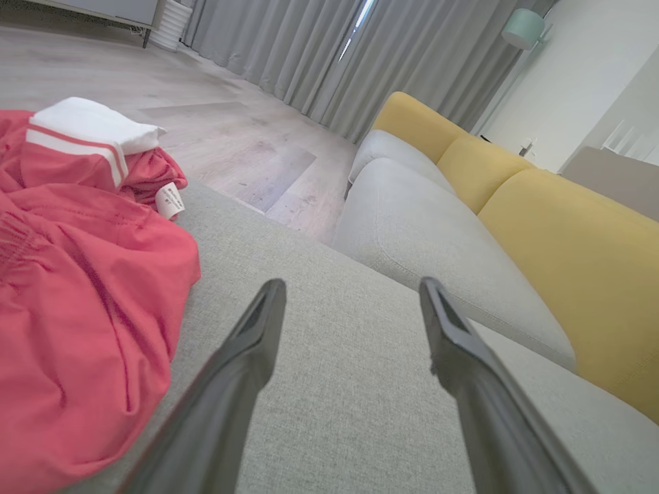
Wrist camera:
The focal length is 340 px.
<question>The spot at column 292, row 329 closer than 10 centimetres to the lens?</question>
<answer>no</answer>
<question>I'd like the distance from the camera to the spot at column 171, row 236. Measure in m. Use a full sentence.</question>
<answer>From the viewpoint of this photo, the spot at column 171, row 236 is 0.232 metres away.</answer>
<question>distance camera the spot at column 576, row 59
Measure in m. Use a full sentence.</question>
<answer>The spot at column 576, row 59 lies at roughly 2.101 metres from the camera.</answer>
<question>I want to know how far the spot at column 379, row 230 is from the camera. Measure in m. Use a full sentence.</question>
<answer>Seen from the camera, the spot at column 379, row 230 lies at a depth of 0.731 metres.</answer>
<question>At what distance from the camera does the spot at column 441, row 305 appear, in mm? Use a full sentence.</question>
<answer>Seen from the camera, the spot at column 441, row 305 lies at a depth of 91 millimetres.</answer>
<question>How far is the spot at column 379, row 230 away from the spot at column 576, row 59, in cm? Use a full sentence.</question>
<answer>Going straight from the spot at column 379, row 230 to the spot at column 576, row 59 covers 237.0 centimetres.</answer>
